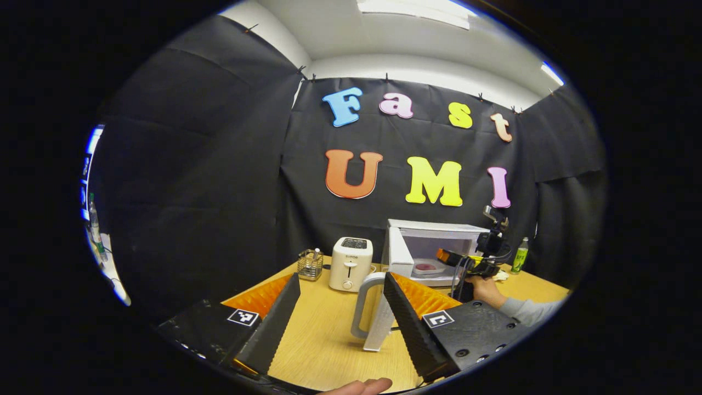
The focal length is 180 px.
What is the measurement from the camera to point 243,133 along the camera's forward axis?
651mm

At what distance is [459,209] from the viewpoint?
2.755 ft

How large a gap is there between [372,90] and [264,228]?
118.0 cm

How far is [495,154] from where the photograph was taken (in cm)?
81.9

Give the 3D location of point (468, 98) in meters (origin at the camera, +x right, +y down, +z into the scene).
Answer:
(0.927, -0.890, 0.890)

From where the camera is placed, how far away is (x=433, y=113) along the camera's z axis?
0.92 meters

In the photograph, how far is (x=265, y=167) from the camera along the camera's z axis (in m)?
0.80

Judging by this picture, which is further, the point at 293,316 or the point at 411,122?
the point at 411,122

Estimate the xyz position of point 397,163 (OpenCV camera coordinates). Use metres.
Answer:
(0.271, -0.226, 0.921)

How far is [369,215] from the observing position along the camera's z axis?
2.913 feet

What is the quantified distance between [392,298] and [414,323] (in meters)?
0.04

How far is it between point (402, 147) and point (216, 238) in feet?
3.52

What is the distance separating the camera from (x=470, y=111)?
889 millimetres

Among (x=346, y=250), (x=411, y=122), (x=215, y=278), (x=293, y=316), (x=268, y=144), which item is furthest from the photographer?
(x=411, y=122)

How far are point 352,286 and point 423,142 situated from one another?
36.26 inches

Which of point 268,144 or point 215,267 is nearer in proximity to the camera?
point 215,267

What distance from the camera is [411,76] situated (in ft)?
3.20
